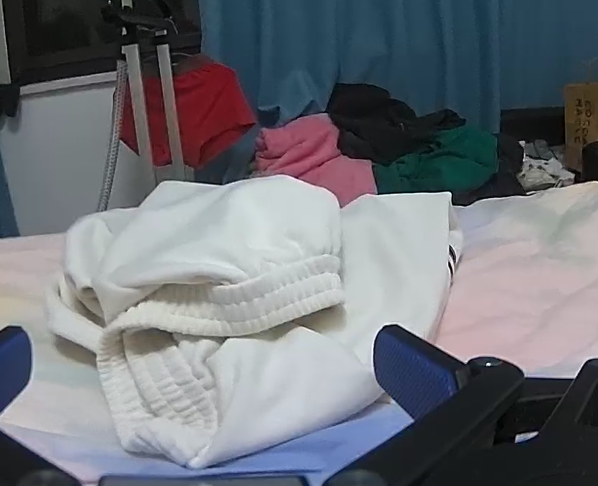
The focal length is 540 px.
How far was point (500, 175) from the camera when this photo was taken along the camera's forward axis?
4.248 feet

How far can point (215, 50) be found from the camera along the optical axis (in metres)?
1.602

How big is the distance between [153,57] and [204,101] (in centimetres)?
18.6

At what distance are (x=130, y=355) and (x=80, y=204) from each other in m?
1.601

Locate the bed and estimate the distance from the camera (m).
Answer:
[591, 304], 0.493 m

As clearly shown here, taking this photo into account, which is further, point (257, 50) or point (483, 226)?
point (257, 50)

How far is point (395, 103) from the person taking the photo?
1.553m

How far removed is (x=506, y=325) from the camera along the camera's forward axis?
0.476 metres

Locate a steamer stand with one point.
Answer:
[148,96]

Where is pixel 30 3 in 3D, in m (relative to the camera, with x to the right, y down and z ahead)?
(-0.988, -0.909, 1.691)

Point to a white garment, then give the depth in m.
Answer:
(217, 290), 0.378 m

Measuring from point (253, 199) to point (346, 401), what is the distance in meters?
0.183

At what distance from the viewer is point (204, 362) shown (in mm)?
371

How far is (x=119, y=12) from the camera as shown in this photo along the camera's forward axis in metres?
1.064

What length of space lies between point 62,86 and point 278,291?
5.391 ft

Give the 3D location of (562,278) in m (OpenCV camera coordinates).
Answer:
(0.297, 0.042, 0.549)

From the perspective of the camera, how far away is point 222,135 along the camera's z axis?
143.7 centimetres

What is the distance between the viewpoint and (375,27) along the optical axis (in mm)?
1700

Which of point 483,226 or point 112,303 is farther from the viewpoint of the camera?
point 483,226

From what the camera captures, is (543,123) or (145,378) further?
(543,123)
